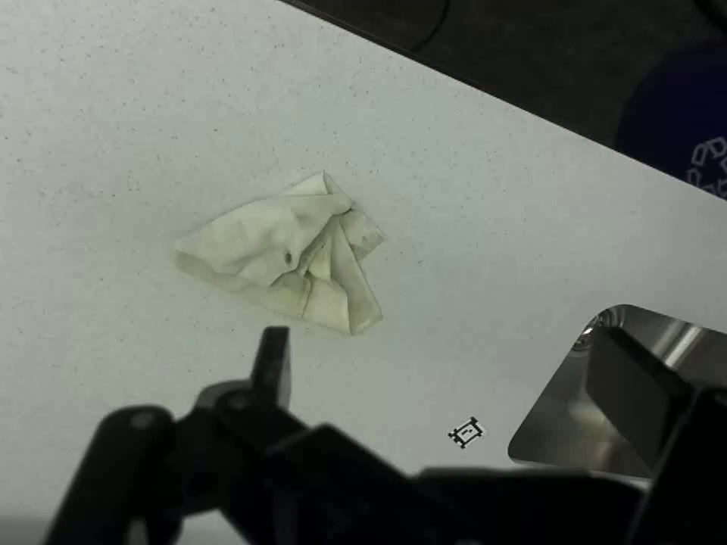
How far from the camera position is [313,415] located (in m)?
0.640

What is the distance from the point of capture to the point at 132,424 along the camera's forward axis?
0.103 meters

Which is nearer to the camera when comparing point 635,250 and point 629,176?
point 629,176

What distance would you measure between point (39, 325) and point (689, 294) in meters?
0.728

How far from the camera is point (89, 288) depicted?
0.491 meters

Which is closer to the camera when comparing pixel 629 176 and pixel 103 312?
pixel 103 312

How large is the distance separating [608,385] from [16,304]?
497 millimetres

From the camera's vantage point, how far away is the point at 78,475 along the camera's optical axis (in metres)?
0.091

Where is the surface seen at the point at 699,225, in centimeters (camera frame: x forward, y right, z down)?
(65.5, 37.9, -5.3)

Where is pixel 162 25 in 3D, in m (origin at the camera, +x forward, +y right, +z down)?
(0.409, -0.151, -0.186)

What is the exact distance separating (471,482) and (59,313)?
497 mm

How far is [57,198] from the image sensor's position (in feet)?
1.463

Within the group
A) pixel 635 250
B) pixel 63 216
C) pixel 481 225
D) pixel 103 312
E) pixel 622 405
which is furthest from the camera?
pixel 635 250

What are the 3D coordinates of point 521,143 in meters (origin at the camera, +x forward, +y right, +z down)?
(0.542, 0.150, -0.123)

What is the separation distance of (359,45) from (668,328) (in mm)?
537

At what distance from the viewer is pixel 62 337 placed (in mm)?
506

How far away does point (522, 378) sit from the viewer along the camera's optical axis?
70.2 cm

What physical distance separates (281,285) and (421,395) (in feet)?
0.782

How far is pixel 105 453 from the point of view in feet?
0.315

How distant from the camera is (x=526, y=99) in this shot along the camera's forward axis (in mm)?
1371

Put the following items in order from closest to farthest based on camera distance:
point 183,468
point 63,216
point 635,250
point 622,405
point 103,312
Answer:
point 183,468
point 622,405
point 63,216
point 103,312
point 635,250

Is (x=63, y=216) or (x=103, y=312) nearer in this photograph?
(x=63, y=216)

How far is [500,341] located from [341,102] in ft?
1.120
